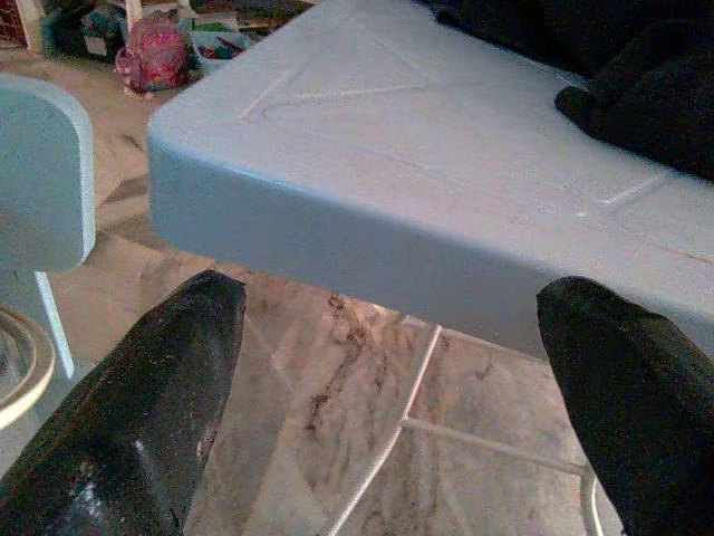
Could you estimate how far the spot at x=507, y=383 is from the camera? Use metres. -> 1.043 m.
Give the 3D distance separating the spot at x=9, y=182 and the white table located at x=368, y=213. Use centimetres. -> 41.3 cm.
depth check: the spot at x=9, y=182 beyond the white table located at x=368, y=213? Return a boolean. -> True
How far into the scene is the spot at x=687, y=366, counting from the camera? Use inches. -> 2.5 in.
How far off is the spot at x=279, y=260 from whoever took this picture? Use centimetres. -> 17.1 cm.
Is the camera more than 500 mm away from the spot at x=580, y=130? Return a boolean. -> False
